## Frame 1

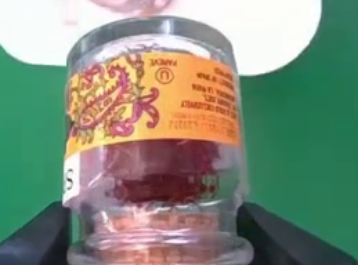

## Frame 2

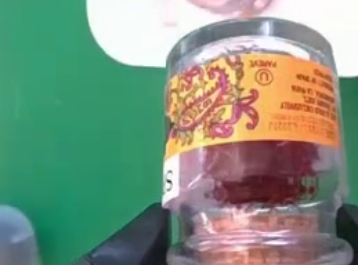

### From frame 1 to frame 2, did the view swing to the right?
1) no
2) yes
1

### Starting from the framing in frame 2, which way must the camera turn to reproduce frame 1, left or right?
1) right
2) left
1

